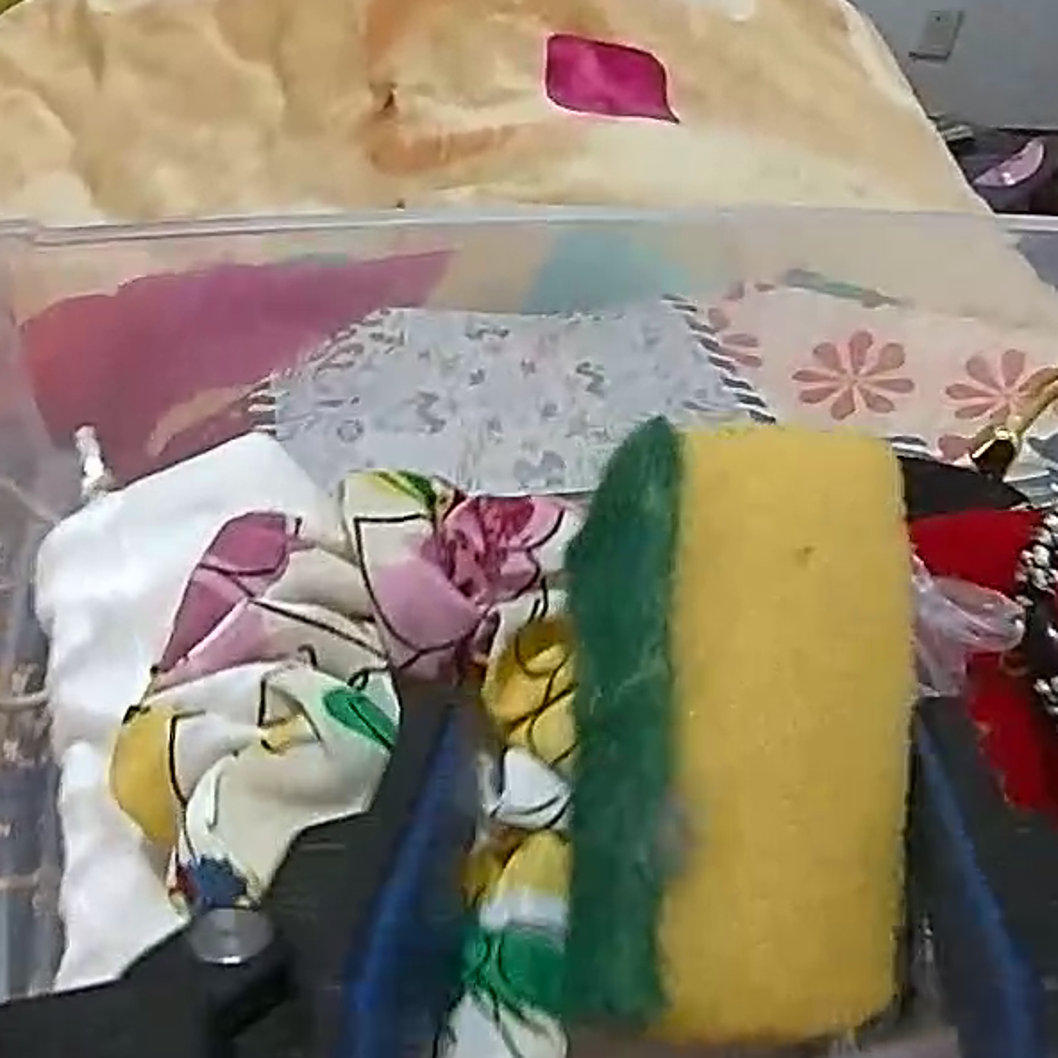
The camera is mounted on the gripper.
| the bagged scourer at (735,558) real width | 3.3 centimetres |
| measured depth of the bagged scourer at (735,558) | 10.7 centimetres |
